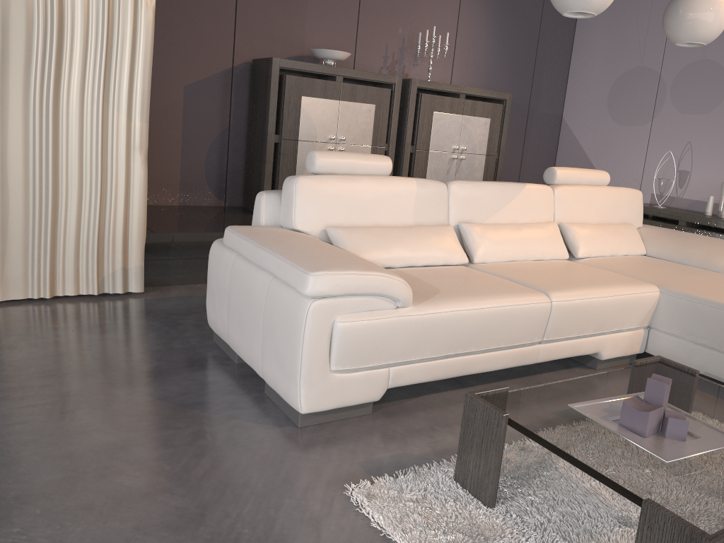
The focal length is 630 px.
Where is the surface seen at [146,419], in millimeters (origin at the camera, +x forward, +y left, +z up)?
(1988, 686, -568)

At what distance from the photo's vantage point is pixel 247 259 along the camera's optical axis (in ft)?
7.51

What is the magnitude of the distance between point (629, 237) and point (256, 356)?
2.32m

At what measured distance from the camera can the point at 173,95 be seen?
430 cm

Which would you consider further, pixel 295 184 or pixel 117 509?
pixel 295 184

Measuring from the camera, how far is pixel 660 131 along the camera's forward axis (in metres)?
5.43

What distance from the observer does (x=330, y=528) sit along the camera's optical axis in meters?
1.54

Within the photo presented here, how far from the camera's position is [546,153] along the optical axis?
20.7 feet

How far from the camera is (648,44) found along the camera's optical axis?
217 inches

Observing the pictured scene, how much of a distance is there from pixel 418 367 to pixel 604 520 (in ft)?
2.49

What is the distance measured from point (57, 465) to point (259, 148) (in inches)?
118

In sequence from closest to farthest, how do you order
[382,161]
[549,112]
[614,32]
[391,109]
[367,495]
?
1. [367,495]
2. [382,161]
3. [391,109]
4. [614,32]
5. [549,112]

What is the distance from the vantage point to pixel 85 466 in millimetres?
1700

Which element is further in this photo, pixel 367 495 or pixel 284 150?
pixel 284 150

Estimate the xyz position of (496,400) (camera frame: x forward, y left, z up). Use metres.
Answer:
(1.73, -0.37, -0.44)

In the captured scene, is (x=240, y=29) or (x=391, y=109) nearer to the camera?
(x=240, y=29)

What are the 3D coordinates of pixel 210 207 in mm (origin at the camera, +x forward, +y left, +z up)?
(4523, 1095, 239)

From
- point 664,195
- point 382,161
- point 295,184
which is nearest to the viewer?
point 295,184

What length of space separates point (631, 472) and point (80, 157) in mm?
2686

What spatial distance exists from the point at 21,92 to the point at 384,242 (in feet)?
5.81

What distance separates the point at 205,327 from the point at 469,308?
1296 millimetres

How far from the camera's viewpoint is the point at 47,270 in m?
3.01

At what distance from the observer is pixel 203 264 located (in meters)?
3.60
